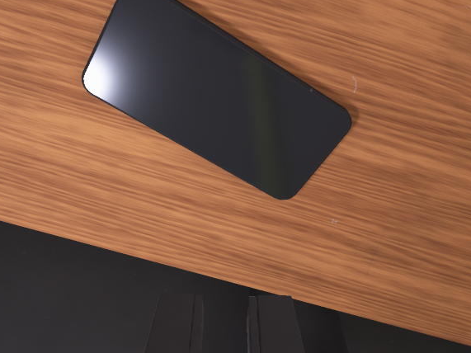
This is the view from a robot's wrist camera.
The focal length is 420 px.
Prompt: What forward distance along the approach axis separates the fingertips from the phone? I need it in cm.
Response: About 15.5 cm.

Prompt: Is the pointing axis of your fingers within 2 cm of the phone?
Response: Yes.

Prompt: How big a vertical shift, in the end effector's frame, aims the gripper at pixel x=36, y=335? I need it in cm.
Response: 24.0 cm down.

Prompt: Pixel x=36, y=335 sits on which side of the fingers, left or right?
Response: Left.

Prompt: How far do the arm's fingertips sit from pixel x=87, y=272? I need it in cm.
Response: About 39.4 cm.

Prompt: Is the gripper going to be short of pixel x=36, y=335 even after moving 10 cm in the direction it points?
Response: Yes.

